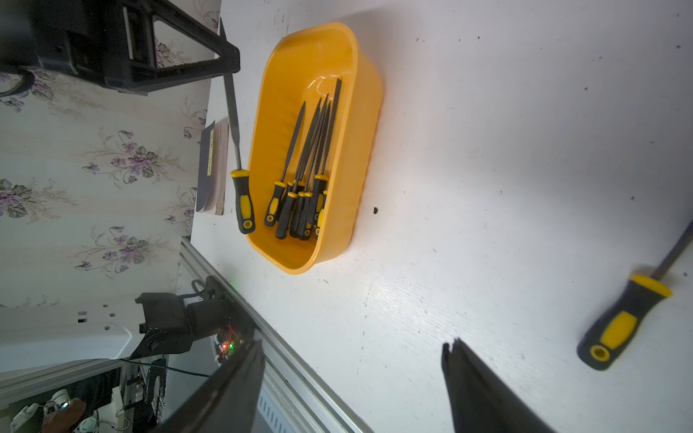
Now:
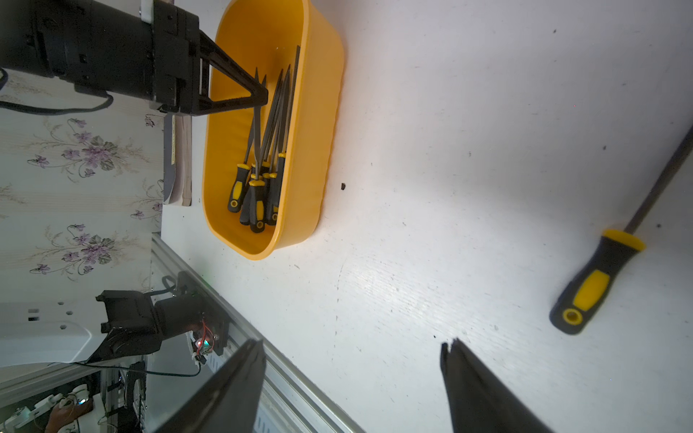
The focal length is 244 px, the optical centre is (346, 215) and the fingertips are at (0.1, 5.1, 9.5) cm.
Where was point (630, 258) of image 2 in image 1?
[656, 303]
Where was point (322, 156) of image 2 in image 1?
[357, 182]
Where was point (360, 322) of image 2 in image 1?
[387, 339]
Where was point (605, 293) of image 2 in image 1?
[632, 334]
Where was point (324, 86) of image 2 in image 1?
[365, 120]
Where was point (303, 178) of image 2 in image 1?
[341, 201]
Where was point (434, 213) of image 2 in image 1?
[465, 243]
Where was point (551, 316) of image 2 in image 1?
[579, 351]
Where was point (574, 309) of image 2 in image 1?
[601, 346]
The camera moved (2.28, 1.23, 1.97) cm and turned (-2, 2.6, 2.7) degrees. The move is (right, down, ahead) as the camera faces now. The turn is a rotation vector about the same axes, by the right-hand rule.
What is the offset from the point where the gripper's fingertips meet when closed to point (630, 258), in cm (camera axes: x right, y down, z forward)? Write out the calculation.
Match in image 1: (656, 303)
Lens distortion: small, but non-square pixels can throw off triangulation
Estimated depth ≈ 13.0 cm
Right of the camera ≈ 15.2 cm
Down from the camera ≈ 2.1 cm
Offset = (right, down, depth) - fingertips = (15.2, 2.1, 13.0) - (0.1, 5.1, 9.5) = (15.1, -3.0, 3.5) cm
If I closed now, would that point be between the fingertips? no
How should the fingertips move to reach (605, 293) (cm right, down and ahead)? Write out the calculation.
Match in image 1: (632, 334)
Lens distortion: small, but non-square pixels can throw off triangulation
Estimated depth ≈ 13.3 cm
Right of the camera ≈ 14.2 cm
Down from the camera ≈ 4.0 cm
Offset = (right, down, depth) - fingertips = (14.2, 4.0, 13.3) - (0.1, 5.1, 9.5) = (14.1, -1.1, 3.8) cm
If I closed now, would that point be between the fingertips? no
